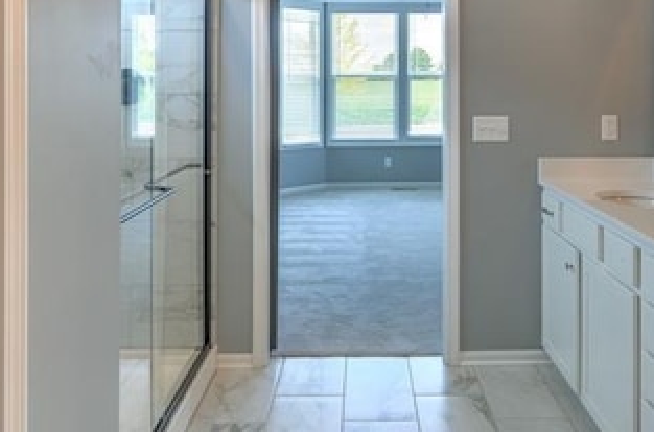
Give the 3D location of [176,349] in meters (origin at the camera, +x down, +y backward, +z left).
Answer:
(0.55, -3.18, 0.61)

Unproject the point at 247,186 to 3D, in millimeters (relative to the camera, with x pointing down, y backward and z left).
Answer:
(-147, -3604, 372)

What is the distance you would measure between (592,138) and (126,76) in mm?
2136

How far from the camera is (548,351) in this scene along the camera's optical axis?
333 cm

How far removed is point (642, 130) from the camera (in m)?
3.36

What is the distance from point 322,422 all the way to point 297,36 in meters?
7.44

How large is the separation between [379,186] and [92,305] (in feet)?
29.5

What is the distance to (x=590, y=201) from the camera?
2.75m

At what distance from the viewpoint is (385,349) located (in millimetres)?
3857

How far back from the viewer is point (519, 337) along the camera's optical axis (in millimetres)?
3552

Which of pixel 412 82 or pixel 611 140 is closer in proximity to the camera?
pixel 611 140

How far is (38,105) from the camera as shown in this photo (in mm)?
1295

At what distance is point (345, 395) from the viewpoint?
129 inches

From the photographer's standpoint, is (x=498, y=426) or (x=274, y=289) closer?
(x=498, y=426)

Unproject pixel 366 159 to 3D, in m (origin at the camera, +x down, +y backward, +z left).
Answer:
(-0.83, -10.49, -0.60)

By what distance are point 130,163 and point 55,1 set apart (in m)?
1.31

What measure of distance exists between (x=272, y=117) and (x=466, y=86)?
3.20ft

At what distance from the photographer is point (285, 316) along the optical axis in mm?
4524

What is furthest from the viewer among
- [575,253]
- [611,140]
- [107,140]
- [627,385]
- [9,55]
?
[611,140]

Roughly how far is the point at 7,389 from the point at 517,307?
2724 millimetres

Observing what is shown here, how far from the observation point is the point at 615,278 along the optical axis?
238cm

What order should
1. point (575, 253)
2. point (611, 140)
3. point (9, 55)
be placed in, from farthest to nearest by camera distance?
point (611, 140)
point (575, 253)
point (9, 55)

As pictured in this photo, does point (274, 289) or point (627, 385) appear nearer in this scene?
point (627, 385)
